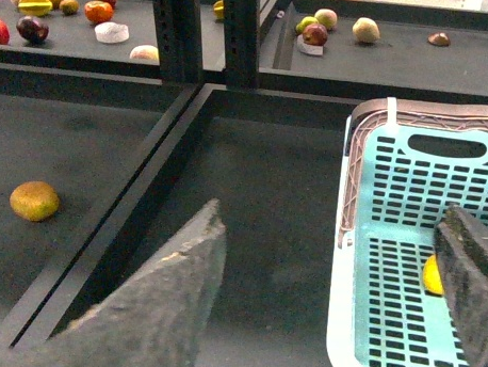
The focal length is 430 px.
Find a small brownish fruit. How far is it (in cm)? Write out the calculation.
Position in the image: (35, 201)
Endpoints: (25, 183), (44, 220)
Span in pixels = sqrt((44 - 25)^2 + (220 - 183)^2) = 42 px
True span ≈ 6.7 cm
Distance from the camera = focal length * true span / span in pixels = 430 * 6.7 / 42 = 68.6 cm
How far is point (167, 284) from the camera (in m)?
0.075
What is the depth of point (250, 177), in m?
0.762
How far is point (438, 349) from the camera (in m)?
0.495
